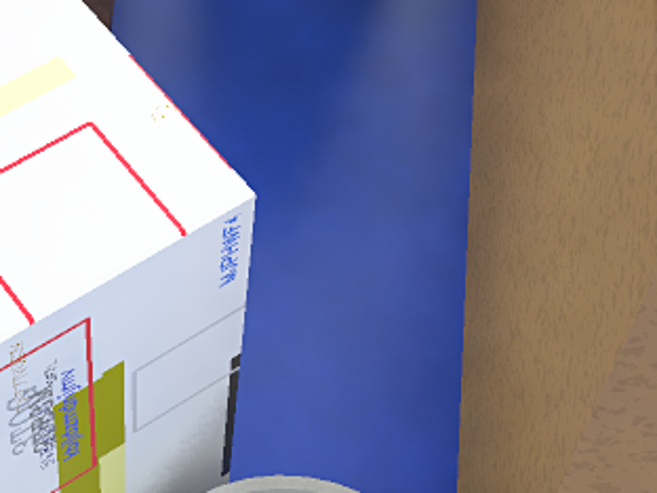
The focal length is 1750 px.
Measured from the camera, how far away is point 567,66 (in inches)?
14.71

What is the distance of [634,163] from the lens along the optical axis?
0.29 metres

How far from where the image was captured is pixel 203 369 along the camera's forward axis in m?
0.34

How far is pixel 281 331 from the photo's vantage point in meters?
0.51

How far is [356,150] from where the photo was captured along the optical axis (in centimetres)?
54.3
